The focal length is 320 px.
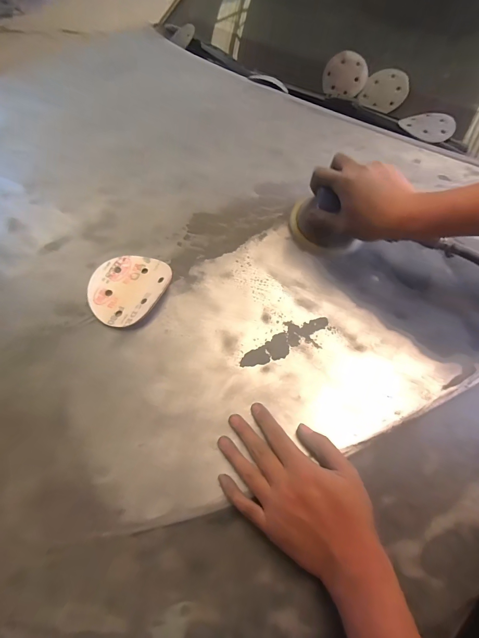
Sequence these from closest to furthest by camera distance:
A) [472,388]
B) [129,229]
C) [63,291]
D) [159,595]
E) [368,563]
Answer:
[368,563]
[159,595]
[472,388]
[63,291]
[129,229]

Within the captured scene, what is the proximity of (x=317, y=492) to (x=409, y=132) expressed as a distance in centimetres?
78.1

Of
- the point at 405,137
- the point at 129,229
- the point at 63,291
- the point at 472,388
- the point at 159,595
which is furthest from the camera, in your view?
the point at 405,137

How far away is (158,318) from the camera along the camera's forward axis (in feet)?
1.458

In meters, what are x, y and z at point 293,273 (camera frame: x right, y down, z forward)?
(0.082, -0.069, 0.485)

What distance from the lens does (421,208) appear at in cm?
37.9

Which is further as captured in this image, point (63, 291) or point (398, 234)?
point (63, 291)

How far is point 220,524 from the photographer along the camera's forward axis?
0.334m

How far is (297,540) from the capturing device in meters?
0.308

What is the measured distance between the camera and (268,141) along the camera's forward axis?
2.208 ft

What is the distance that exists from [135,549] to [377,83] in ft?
3.570

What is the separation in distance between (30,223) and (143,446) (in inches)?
17.28

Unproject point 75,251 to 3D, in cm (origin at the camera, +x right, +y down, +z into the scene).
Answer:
(-26.2, -10.8, 50.9)

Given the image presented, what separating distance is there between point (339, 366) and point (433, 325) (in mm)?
148

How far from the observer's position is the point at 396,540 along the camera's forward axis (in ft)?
1.098

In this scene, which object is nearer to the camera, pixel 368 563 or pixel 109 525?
pixel 368 563

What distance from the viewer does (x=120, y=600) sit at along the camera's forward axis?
32.6cm

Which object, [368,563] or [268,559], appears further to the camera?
[268,559]

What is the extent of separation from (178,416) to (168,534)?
0.121 metres

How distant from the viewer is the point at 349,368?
404 mm

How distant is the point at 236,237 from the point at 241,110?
40.5 cm

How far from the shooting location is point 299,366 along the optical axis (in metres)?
0.410

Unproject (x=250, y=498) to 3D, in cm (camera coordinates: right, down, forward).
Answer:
(1.2, 18.7, 33.1)
